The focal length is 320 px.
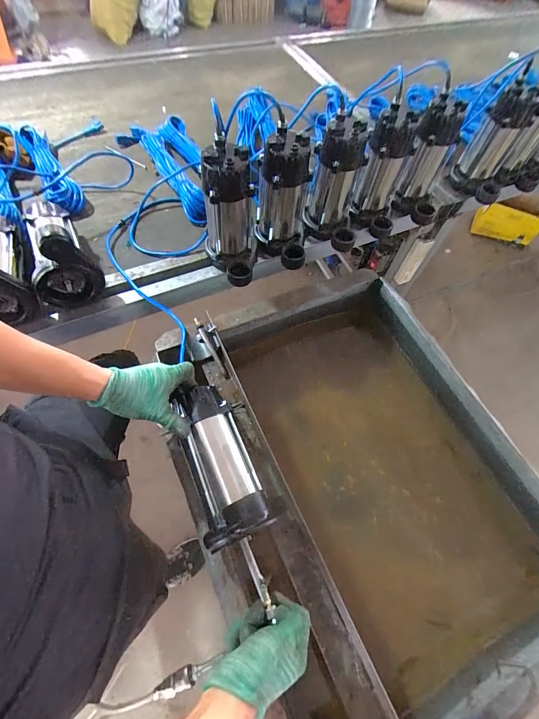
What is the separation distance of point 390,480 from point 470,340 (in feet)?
4.320

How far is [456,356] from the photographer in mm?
1689

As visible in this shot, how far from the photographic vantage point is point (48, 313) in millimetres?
674

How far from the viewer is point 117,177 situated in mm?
877

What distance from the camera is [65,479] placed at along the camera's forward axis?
1.211 ft

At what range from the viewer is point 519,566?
0.665m

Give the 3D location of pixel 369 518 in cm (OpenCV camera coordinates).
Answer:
(22.2, 35.3, 71.8)

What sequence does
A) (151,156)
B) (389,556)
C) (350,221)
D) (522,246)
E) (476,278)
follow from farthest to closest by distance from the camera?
(522,246) → (476,278) → (151,156) → (350,221) → (389,556)

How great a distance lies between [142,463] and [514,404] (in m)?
1.766

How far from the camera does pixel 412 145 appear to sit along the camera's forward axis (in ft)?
2.347

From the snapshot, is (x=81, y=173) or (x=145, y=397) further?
(x=81, y=173)

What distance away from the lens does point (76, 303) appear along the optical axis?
0.682 metres

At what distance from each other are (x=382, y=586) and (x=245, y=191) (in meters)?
0.856

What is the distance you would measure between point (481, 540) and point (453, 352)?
47.21 inches

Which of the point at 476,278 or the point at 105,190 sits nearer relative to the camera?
the point at 105,190

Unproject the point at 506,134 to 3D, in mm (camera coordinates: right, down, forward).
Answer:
(617, -585, 842)

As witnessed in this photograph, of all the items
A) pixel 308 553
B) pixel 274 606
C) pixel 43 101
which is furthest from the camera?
pixel 43 101

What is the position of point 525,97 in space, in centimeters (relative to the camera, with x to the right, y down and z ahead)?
(62.4, -64.0, 79.2)

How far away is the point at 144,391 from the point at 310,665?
59.5 cm

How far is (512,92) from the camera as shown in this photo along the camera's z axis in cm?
79.9

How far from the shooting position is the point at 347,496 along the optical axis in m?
0.739

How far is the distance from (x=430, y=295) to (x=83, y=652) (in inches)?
72.48

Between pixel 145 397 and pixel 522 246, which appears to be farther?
pixel 522 246
